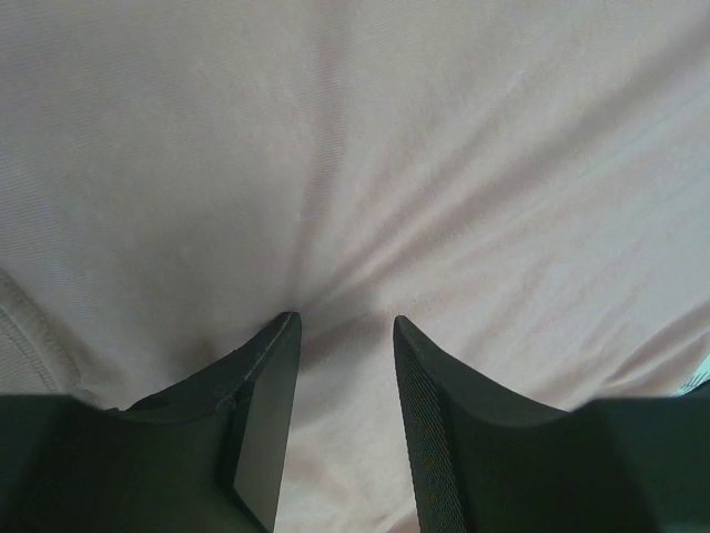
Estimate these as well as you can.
| nearer of the spot at (226, 141) and the spot at (551, 284) | the spot at (226, 141) |
| the spot at (652, 378) distance from lens | 283 mm |
| depth at the spot at (341, 469) | 208 mm |
| the spot at (283, 116) camera depth | 116 mm |
| the spot at (71, 279) camera depth | 118 mm |
| the spot at (341, 469) distance from the spot at (283, 116) | 165 mm |
| depth of the spot at (567, 33) | 134 mm |
